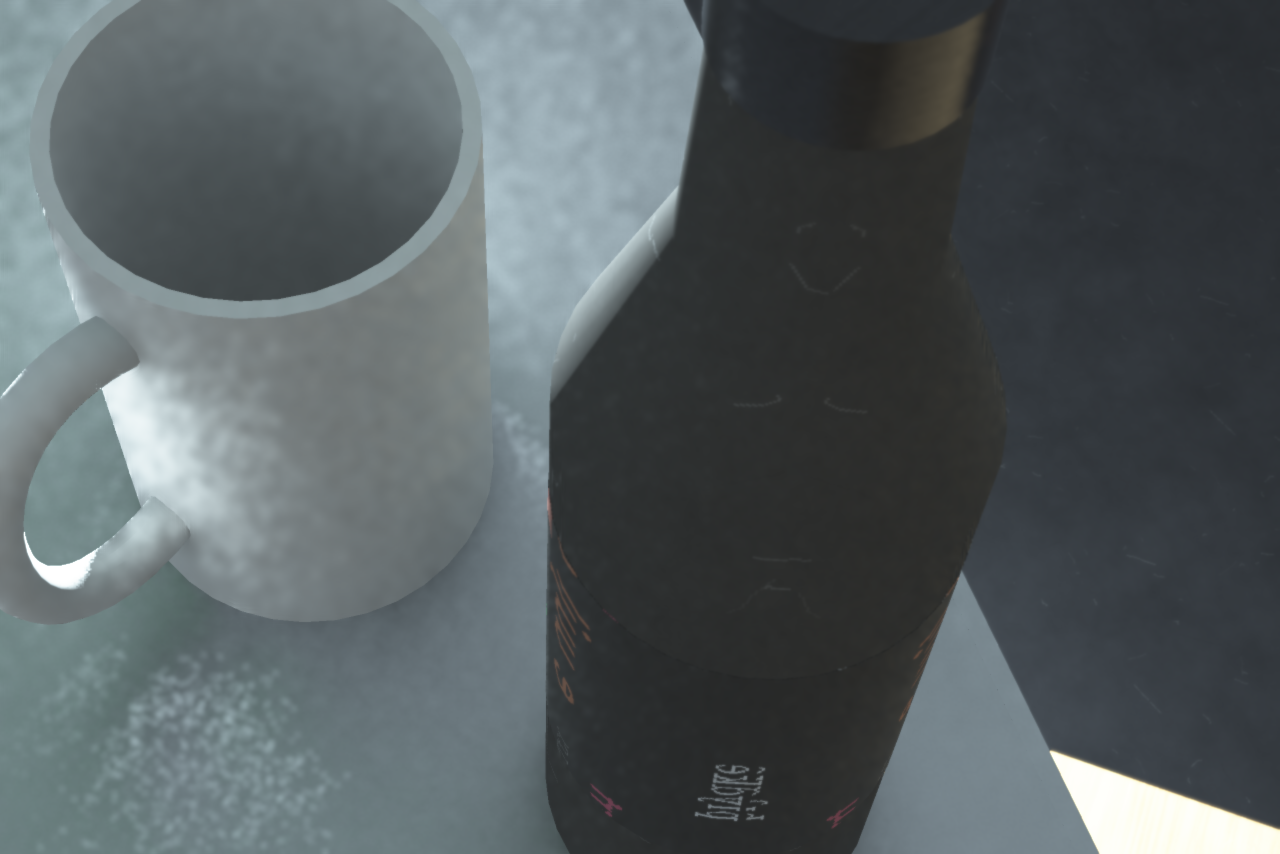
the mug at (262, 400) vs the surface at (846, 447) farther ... The mug at (262, 400)
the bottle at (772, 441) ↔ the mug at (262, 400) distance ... 11.7 cm
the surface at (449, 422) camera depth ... 39.6 cm
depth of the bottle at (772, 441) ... 26.9 cm
